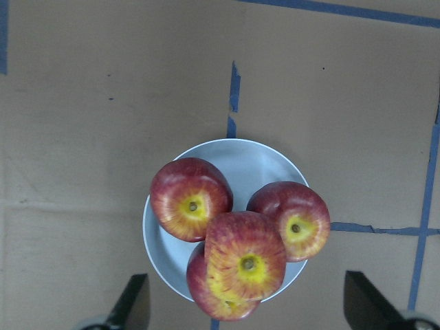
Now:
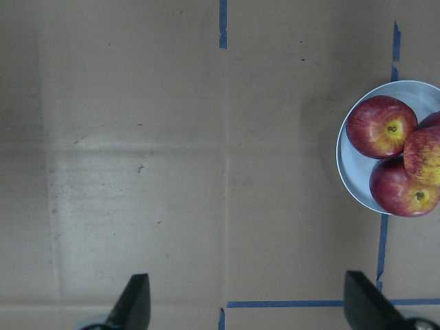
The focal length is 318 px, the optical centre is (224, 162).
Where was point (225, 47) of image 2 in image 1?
[4, 73]
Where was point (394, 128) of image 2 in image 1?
[193, 206]
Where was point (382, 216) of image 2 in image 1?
hidden
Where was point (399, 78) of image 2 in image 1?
[236, 133]
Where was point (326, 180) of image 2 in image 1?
[139, 256]
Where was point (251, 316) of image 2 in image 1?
out of view
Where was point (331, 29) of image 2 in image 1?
[150, 63]
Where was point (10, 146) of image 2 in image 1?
out of view
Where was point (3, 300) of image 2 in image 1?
out of view
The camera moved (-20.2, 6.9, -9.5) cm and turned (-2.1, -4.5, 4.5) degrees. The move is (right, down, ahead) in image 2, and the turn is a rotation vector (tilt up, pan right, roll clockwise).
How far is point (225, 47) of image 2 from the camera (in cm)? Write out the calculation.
In image 1: (4, 73)
Lens distortion: small
Corrected for the turn = (4, 73) rotated by (2.1, 4.5, -4.5) degrees = (31, 81)
Shift in x = 31 − 225 = -194 px
Pixels from centre = 31 − 224 = -193 px
Depth = (focal length × move right − pixels from centre × move ahead) / shift = (318 × (-20.2) − (-193) × (-9.5)) / (-194) = (-6423.6 − 1833.5) / (-194) = -8257.1 / (-194) = 42.6 cm
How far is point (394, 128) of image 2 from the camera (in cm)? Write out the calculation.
In image 1: (193, 206)
Lens distortion: small
Corrected for the turn = (193, 206) rotated by (2.1, 4.5, -4.5) degrees = (221, 195)
Shift in x = 221 − 394 = -173 px
Pixels from centre = 221 − 224 = -3 px
Depth = (focal length × move right − pixels from centre × move ahead) / shift = (318 × (-20.2) − (-3) × (-9.5)) / (-173) = (-6423.6 − 28.5) / (-173) = -6452.1 / (-173) = 37.3 cm
